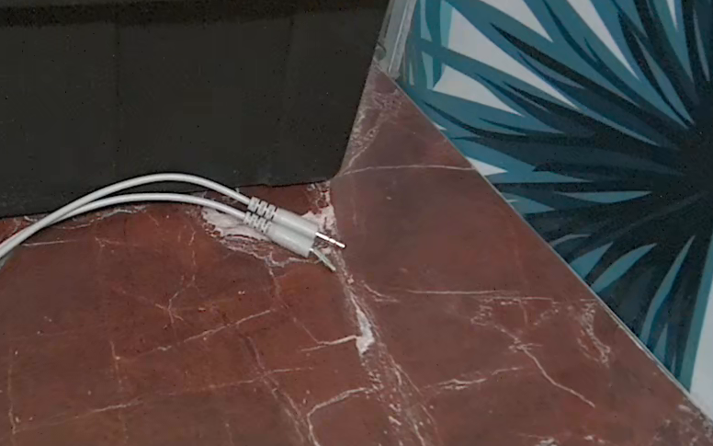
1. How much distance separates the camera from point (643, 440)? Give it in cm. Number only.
26.2
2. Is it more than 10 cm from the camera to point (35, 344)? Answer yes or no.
Yes.
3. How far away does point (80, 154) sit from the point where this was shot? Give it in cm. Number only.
25.1
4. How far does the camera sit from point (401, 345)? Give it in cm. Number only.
26.5
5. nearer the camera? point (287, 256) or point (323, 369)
point (323, 369)
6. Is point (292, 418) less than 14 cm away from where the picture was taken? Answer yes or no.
No.
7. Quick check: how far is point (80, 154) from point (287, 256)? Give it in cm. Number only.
10.3
